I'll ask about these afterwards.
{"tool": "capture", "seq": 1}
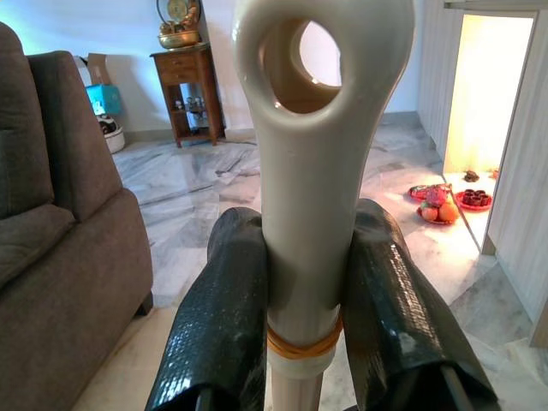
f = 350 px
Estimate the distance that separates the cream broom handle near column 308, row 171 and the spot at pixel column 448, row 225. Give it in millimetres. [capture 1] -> Roughly 1458 millimeters
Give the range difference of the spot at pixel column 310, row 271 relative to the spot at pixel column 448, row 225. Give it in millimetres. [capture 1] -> Roughly -1279 millimeters
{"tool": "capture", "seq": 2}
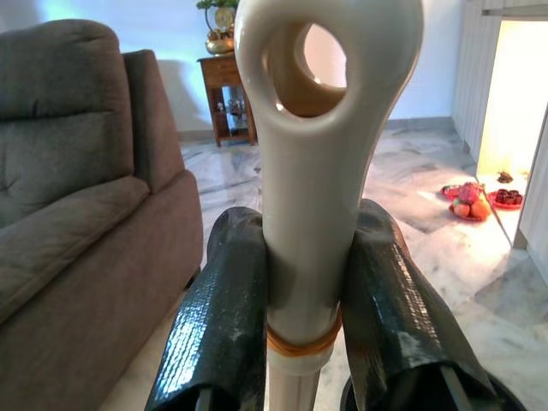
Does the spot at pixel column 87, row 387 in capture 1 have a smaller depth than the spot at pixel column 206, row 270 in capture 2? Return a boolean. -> False
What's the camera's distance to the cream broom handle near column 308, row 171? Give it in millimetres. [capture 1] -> Roughly 65 millimeters
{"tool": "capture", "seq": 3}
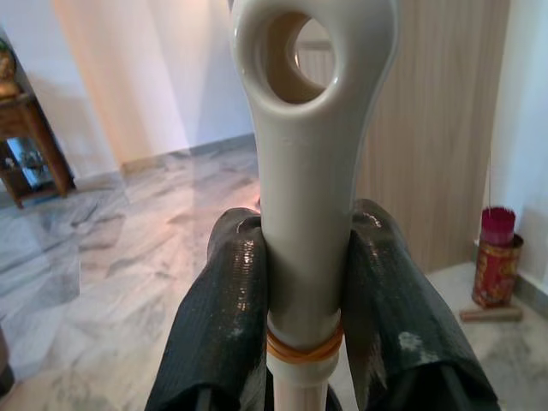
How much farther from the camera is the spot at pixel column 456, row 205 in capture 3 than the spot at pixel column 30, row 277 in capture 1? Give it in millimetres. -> 267 millimeters
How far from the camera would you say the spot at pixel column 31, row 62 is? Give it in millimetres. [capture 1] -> Roughly 836 millimeters
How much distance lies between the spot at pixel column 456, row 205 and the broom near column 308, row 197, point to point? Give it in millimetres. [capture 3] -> Roughly 1123 millimeters
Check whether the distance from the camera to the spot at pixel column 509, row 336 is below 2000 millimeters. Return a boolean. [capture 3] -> True
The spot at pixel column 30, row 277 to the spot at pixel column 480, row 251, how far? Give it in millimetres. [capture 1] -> Roughly 1330 millimeters
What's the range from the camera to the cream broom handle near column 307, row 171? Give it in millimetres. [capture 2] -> Roughly 65 millimeters
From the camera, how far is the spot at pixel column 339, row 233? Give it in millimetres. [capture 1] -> Roughly 74 millimeters
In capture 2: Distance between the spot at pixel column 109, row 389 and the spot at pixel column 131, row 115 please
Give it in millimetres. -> Roughly 713 millimeters
